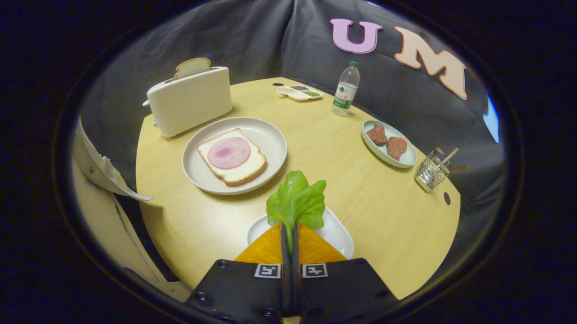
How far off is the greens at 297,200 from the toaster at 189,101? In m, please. 0.352
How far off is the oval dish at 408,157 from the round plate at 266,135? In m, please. 0.409
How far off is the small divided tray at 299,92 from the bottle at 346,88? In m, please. 0.207
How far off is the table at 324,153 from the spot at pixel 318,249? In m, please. 0.261
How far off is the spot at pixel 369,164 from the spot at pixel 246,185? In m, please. 0.275
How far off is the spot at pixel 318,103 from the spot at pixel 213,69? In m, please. 0.387
